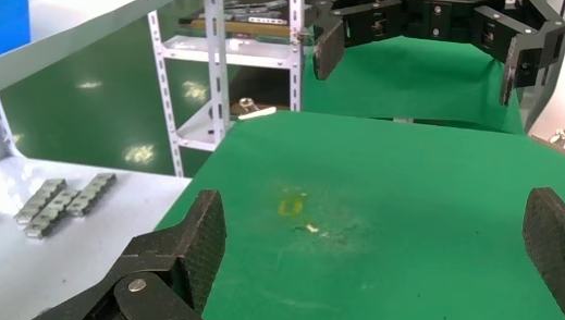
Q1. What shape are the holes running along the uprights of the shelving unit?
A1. They look like small elongated slots.

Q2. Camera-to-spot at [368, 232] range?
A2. about 604 mm

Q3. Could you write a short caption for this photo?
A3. Black gripper fingers reach over a worn green work surface in a workshop-like room.

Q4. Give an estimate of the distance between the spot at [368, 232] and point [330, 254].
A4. about 65 mm

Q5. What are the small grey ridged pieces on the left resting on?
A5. They are resting on a white surface.

